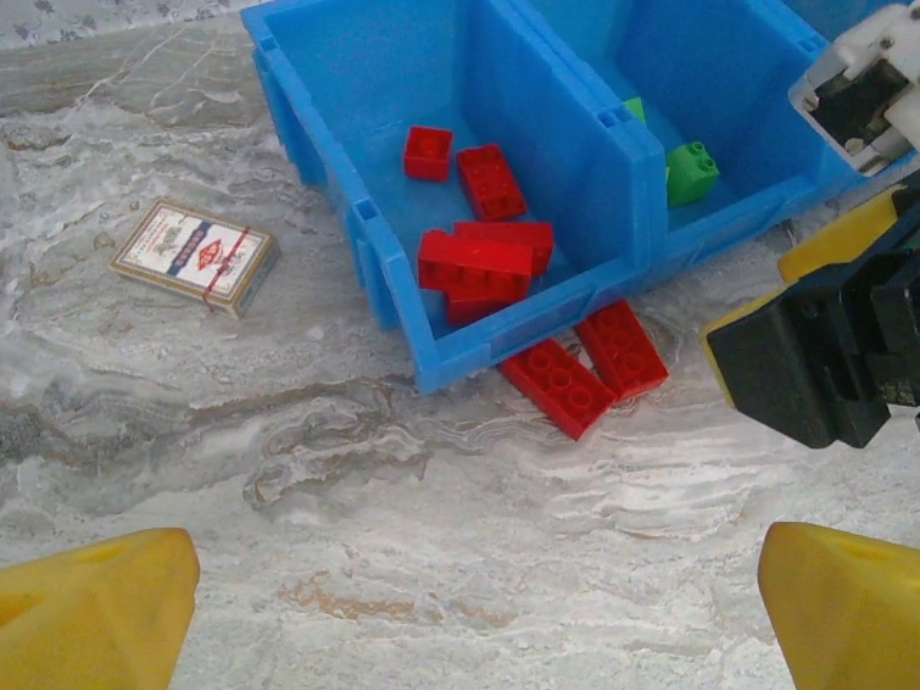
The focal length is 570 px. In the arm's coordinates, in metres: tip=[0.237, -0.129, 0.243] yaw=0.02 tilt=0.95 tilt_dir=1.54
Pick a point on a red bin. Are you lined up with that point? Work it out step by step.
Red bin: at (361, 216)
Going straight down, the gripper lands at: (445, 624)
Offset right in the image: about -0.047 m
Offset up in the image: about 0.172 m
Image right, in the arm's axes = (cos(yaw), sin(yaw)) = (cos(0.02), sin(0.02)) = (1.000, 0.020)
Image up, in the arm's axes = (-sin(yaw), cos(yaw)) = (-0.020, 1.000)
Move = offset right * image right + offset up * image up = -0.047 * (1.000, 0.020) + 0.172 * (-0.020, 1.000) = (-0.050, 0.171) m
Goal = tip + move = (0.237, -0.129) + (-0.050, 0.171) = (0.187, 0.042) m
Distance to move = sqrt((-0.050)^2 + 0.171^2) = 0.178 m
Lined up (within 0.02 m)? 0.178 >= 0.02, so no
